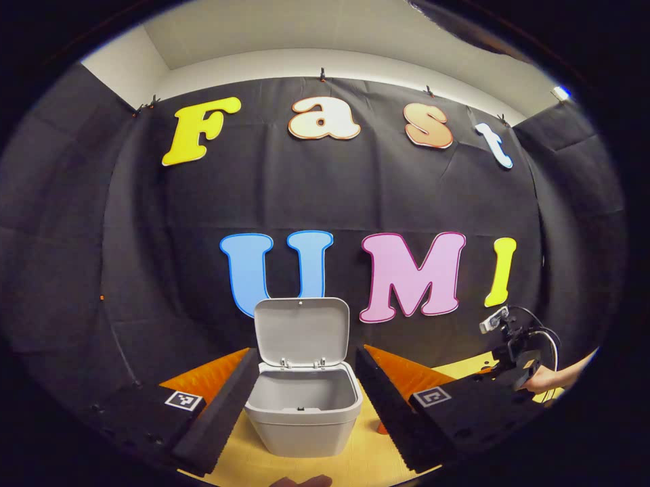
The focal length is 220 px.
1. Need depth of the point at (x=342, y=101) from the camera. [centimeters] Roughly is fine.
Around 64 cm
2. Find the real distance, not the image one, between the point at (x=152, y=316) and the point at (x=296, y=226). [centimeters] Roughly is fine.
Around 63 cm
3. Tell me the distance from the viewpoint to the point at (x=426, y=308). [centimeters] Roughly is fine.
Around 63 cm
